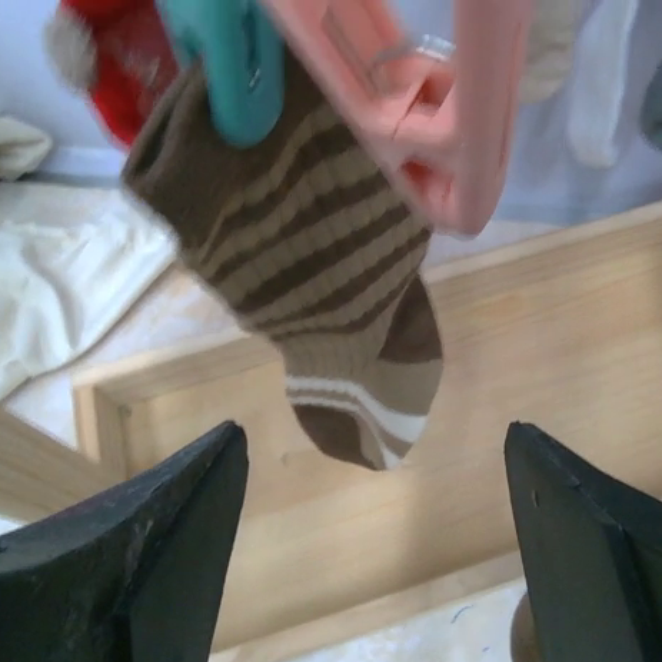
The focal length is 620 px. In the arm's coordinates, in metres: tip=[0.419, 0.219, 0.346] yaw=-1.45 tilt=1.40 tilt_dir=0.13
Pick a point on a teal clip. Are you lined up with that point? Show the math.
Teal clip: at (222, 32)
Going straight down, the gripper lands at: (409, 604)
Gap right in the picture ≈ -0.027 m
Gap up in the picture ≈ 0.058 m
Picture right, in the arm's axes = (cos(yaw), sin(yaw)) = (cos(-1.45), sin(-1.45)) = (0.121, -0.993)
Picture up, in the arm's axes = (-sin(yaw), cos(yaw)) = (0.993, 0.121)
Move = gap right × picture right + gap up × picture up = -0.027 × (0.121, -0.993) + 0.058 × (0.993, 0.121) = (0.054, 0.034) m
Target = tip + move = (0.419, 0.219) + (0.054, 0.034) = (0.473, 0.253) m
Length of the move = √(0.054² + 0.034²) = 0.064 m
Lined up (within 0.02 m)? 0.064 ≥ 0.02, so no
